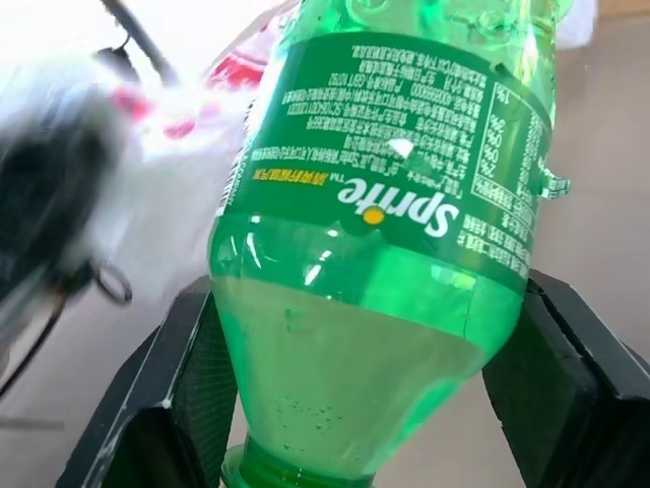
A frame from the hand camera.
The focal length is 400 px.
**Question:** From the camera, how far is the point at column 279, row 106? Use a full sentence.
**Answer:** The image puts the point at column 279, row 106 at a depth of 65 mm.

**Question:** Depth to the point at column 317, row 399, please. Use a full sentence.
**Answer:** Along the camera's viewing axis, the point at column 317, row 399 is 64 mm out.

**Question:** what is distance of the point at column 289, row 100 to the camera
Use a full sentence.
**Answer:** From the lens, the point at column 289, row 100 is about 64 mm away.

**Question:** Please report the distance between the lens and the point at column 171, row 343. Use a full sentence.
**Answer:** The distance from the camera to the point at column 171, row 343 is 66 mm.

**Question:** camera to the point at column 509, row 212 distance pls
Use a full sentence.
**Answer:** The camera sees the point at column 509, row 212 at a depth of 61 mm.

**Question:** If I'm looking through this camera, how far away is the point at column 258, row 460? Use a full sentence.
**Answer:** The point at column 258, row 460 appears at a camera distance of 71 mm.

